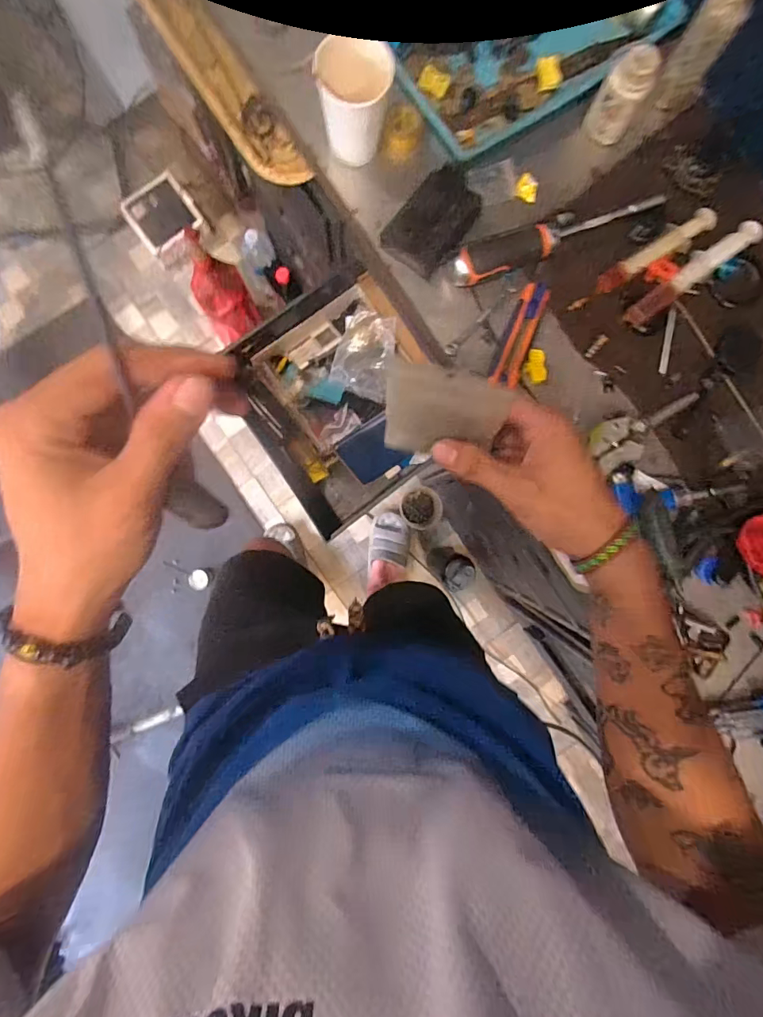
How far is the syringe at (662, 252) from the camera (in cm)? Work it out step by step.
Opposite edges: (594, 292), (715, 214)
True span ≈ 15.7 cm
Span in pixels = √((715 − 594)² + (292 − 214)²) = 144 px
Focal length ≈ 470 px
Distance from the camera = focal length × true span ÷ span in pixels = 470 × 15.7 ÷ 144 = 51.2 cm
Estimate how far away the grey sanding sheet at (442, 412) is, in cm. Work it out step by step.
Opposite edges: (385, 397), (516, 397)
True span ≈ 8.8 cm
Span in pixels = 516 − 385 = 131 px
Distance from the camera = focal length × true span ÷ span in pixels = 470 × 8.8 ÷ 131 = 31.6 cm
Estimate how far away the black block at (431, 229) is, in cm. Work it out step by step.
Opposite edges: (463, 168), (390, 255)
True span ≈ 12.1 cm
Span in pixels = √((463 − 390)² + (255 − 168)²) = 114 px
Distance from the camera = focal length × true span ÷ span in pixels = 470 × 12.1 ÷ 114 = 49.9 cm
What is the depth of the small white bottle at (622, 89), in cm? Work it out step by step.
Opposite edges: (652, 45), (594, 142)
True span ≈ 11.5 cm
Span in pixels = √((652 − 594)² + (142 − 45)²) = 113 px
Distance from the camera = focal length × true span ÷ span in pixels = 470 × 11.5 ÷ 113 = 47.8 cm
